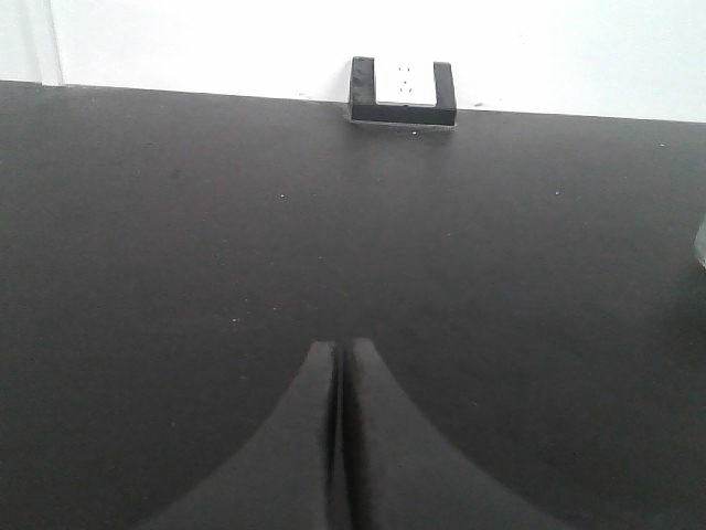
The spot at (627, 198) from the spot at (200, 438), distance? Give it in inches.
20.2
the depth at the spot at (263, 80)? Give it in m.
0.817
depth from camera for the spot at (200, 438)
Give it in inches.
10.9
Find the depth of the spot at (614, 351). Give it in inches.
14.3
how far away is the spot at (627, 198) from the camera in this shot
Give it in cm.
59.1
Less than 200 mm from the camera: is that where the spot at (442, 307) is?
No.
